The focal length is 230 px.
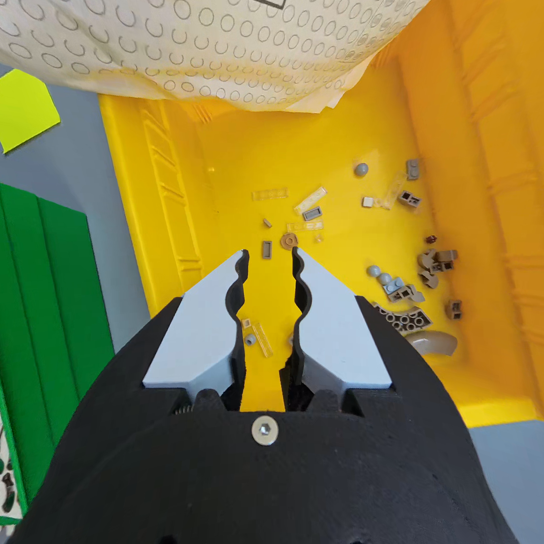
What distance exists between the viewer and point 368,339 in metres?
0.076

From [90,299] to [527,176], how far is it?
1.113 ft

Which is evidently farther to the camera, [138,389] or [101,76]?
[101,76]

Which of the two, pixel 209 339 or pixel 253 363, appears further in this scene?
pixel 253 363

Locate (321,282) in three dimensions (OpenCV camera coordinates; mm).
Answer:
(22, 5, 103)

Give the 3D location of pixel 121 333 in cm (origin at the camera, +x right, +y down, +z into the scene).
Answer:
(-15.8, 6.5, 23.9)

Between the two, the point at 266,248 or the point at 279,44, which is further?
the point at 266,248

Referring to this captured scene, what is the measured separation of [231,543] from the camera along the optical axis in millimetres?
37

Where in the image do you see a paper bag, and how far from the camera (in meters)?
(206,50), 0.099 meters

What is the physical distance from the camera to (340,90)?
0.187 m

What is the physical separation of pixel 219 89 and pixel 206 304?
11.7 cm

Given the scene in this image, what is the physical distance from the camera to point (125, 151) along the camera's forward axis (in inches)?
4.63

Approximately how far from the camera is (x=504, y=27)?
4.54 inches

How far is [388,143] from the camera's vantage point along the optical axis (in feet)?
0.636

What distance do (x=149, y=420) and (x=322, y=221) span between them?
0.599ft

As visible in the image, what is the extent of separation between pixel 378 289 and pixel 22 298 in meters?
0.277

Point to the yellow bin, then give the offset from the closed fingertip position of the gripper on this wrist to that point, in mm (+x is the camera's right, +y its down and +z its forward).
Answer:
(165, 206), offset (-65, -26, -14)

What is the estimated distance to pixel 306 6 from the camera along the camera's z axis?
0.099m

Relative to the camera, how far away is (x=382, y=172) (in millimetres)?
195
